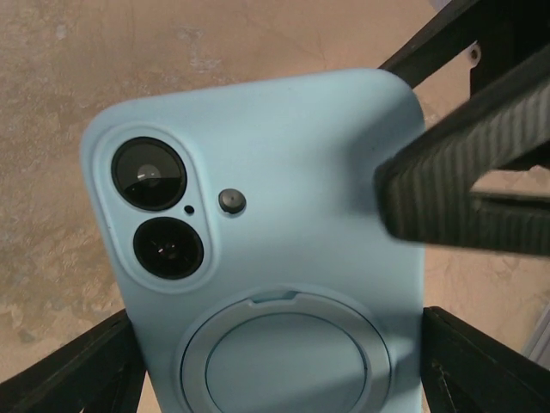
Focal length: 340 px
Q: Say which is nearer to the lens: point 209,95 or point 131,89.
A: point 209,95
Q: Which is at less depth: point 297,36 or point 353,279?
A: point 353,279
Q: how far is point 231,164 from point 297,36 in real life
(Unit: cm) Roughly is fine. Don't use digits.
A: thirty-seven centimetres
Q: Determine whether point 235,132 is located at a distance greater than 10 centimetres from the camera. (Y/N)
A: N
